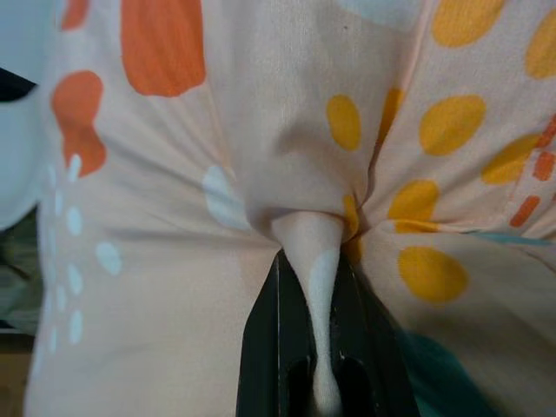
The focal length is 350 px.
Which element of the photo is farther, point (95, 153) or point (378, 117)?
point (95, 153)

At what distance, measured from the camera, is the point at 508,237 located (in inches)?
3.42

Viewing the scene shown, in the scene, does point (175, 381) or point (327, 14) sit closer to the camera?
point (327, 14)

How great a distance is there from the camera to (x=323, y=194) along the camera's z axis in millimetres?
90

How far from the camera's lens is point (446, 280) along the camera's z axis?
86 mm

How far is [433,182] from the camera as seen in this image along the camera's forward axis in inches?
3.60

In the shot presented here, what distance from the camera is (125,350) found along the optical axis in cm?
12.2

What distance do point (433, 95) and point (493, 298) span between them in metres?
0.05

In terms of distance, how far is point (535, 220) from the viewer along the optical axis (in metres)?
0.08

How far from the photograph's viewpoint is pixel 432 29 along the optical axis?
7.9cm

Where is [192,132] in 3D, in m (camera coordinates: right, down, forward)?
(-0.025, -0.022, 0.109)

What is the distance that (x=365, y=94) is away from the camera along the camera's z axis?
0.269 feet

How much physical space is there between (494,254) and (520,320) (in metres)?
0.01

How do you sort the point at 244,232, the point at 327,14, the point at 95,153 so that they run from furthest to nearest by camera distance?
the point at 95,153
the point at 244,232
the point at 327,14

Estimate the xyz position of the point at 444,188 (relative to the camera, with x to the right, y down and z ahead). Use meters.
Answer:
(0.044, -0.004, 0.091)

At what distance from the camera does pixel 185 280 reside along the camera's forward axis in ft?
0.38

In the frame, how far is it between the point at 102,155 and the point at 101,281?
4.9 centimetres

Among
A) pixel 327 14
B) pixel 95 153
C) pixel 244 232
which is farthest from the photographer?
pixel 95 153

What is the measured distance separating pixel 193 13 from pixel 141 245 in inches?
3.05

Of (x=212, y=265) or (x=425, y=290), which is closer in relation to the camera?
(x=425, y=290)

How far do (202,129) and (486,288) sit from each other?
8.6cm

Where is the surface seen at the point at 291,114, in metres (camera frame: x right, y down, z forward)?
(0.004, -0.020, 0.080)

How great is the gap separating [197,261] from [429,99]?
0.08 meters
